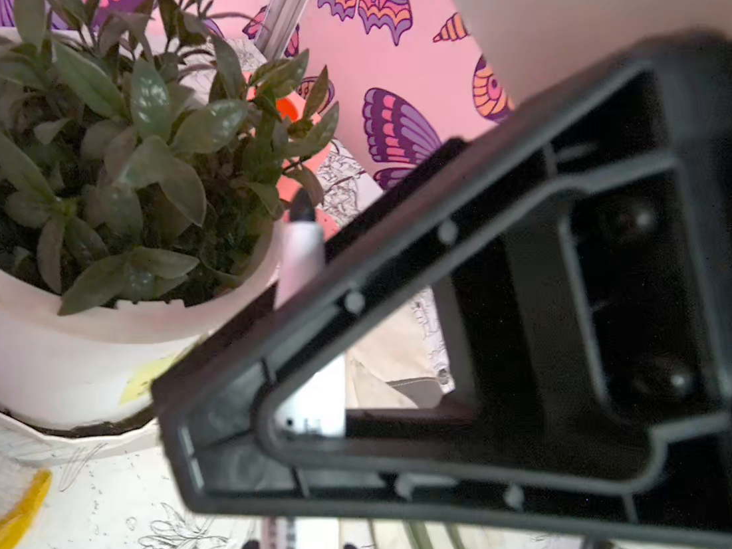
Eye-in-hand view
depth to the point at column 604, row 201:
68 millimeters
depth reading for the point at column 30, row 30:
147 millimeters
the point at column 77, row 209 camera depth:
152 millimeters
